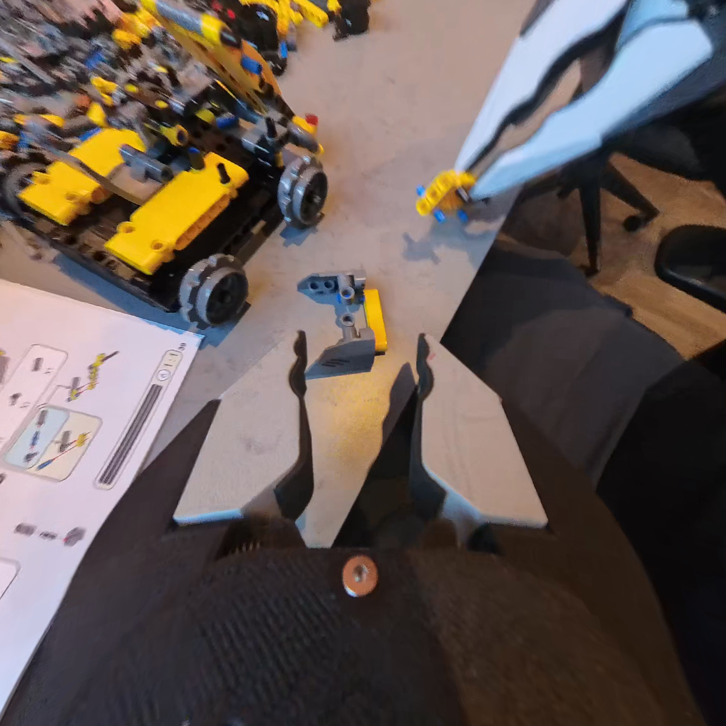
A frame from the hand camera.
Query: how far between point (700, 216) and point (642, 93)
I need it in cm.
Result: roughly 170.3 centimetres
Query: Tell me the distance from the camera to point (185, 397). I need it in cm.
Result: It's 15.6 centimetres away.
Query: Please determine how far apart point (711, 310) and point (185, 397) are. I need it in cm.
Result: It's about 162.7 centimetres.
Query: which is nearer, point (711, 310) or point (507, 629)
Result: It looks like point (507, 629) is nearer.
Query: Measure the straight-line distance from point (203, 346) to point (507, 629). I need it in cm.
Result: 16.8 centimetres or so.
